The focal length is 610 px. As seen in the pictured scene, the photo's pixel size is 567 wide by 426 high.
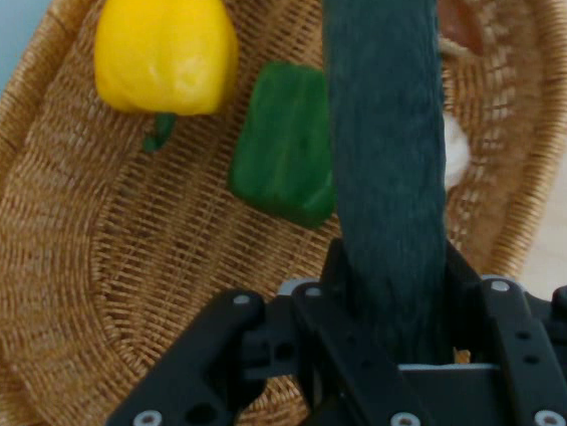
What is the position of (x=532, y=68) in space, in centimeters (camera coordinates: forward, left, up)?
(32.0, -13.1, 7.6)

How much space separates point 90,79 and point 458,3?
0.204 meters

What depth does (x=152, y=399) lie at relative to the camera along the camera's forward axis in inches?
4.31

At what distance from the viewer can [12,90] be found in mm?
305

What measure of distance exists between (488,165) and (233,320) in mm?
244

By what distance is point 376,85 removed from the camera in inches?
6.28

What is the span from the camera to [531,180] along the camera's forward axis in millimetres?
289

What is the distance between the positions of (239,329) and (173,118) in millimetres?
218

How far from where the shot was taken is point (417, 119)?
0.528 ft

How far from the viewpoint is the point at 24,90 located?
312 mm

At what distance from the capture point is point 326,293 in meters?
0.143

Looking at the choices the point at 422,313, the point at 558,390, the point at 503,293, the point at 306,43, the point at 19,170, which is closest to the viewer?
the point at 558,390

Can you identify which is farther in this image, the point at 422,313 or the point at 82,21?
the point at 82,21

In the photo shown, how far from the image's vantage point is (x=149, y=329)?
350 millimetres

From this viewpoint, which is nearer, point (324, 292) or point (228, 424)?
point (228, 424)

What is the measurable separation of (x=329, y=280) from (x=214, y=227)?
0.694 ft

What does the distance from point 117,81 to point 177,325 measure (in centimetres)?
13.9

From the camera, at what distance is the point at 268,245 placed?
356 millimetres

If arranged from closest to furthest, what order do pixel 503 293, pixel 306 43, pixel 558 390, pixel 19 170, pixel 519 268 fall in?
pixel 558 390 → pixel 503 293 → pixel 519 268 → pixel 19 170 → pixel 306 43

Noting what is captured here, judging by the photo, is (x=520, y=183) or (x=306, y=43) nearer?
(x=520, y=183)

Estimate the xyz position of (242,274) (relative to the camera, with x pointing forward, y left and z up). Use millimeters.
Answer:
(353, 24, -36)

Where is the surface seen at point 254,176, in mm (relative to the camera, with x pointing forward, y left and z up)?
(304, 15, 18)

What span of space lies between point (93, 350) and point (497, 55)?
28.3cm
